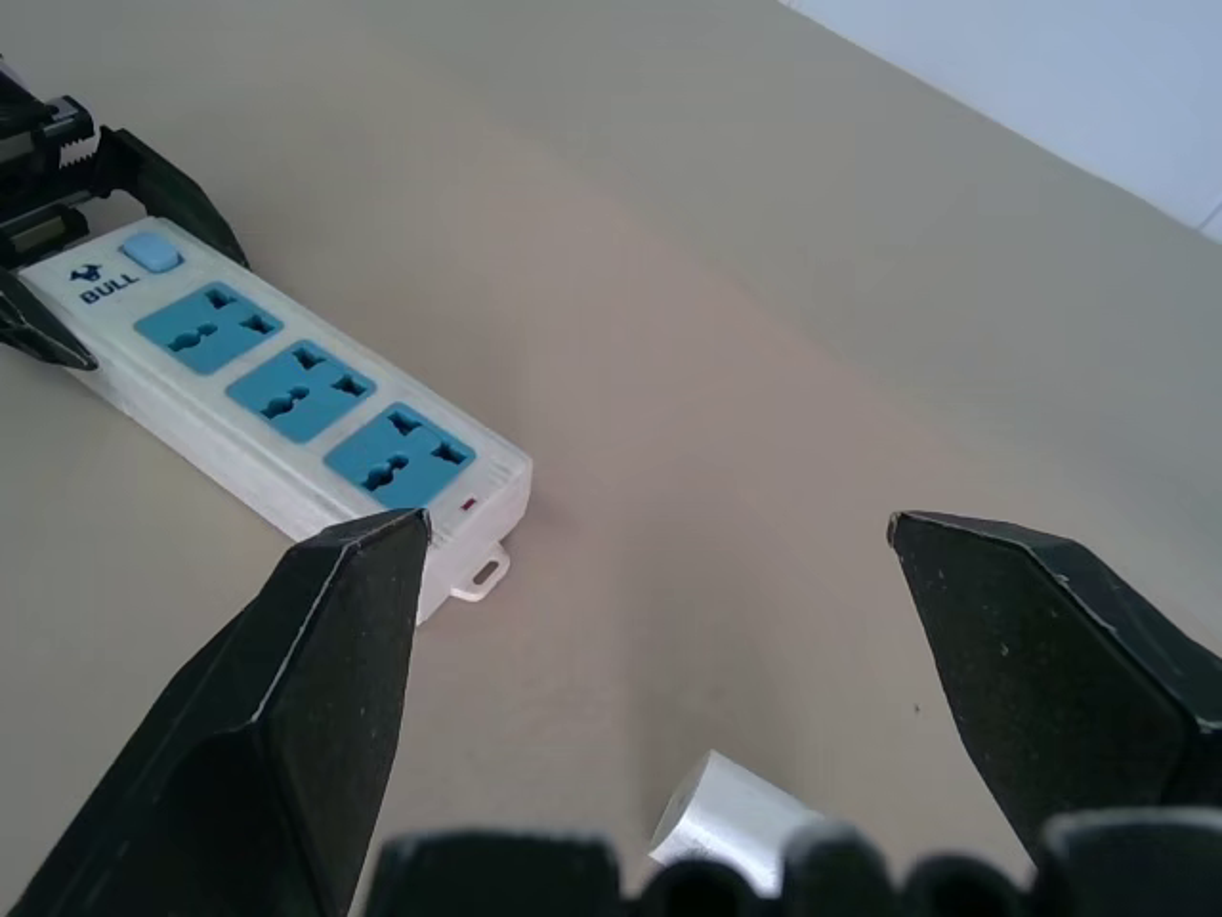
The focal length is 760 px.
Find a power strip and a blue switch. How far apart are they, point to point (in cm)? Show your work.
Power strip: pixel (319, 434), depth ~ 21.7 cm
Blue switch: pixel (149, 249), depth ~ 24.9 cm
Offset in the image plane ~ 9.3 cm
Depth offset = 24.9 - 21.7 = 3.2 cm
Total distance = sqrt(offset in the image plane**2 + depth offset**2) = sqrt(9.3**2 + 3.2**2) = 9.8 cm
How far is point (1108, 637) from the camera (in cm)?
6.4
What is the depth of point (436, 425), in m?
0.228
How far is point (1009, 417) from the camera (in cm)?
36.0
